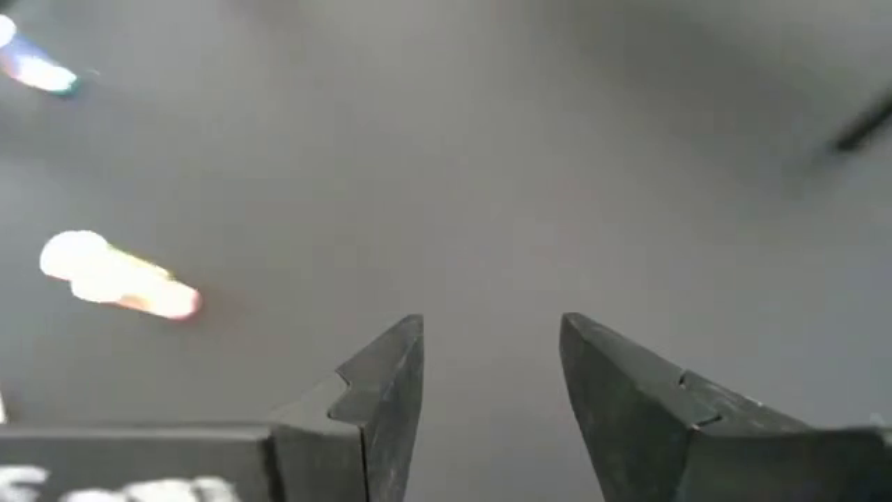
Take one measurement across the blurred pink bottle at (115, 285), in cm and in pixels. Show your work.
Physical size: about 3.0 cm
Edges: (107, 303), (131, 256)
Size in the image = sqrt((131 - 107)^2 + (303 - 256)^2) = 53 px
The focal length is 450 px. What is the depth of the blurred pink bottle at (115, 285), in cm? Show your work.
Distance = focal length * physical size / size in the image = 450 * 3.0 / 53 = 25.5 cm
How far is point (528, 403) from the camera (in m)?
0.24
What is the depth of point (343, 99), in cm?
33.0
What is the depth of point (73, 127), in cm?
36.9
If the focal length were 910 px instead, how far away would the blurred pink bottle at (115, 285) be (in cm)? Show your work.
Distance = focal length * physical size / size in the image = 910 * 3.0 / 53 = 51.5 cm
